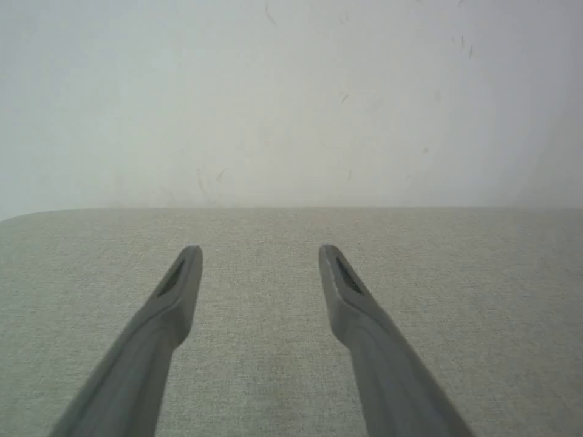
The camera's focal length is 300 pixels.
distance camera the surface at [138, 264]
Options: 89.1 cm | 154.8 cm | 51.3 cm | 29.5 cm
29.5 cm

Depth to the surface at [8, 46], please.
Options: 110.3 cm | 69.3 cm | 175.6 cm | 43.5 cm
43.5 cm

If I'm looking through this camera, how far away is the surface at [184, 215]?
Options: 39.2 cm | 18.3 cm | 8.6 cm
39.2 cm

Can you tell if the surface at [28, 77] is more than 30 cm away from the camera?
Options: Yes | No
Yes

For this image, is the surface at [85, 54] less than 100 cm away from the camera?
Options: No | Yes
Yes

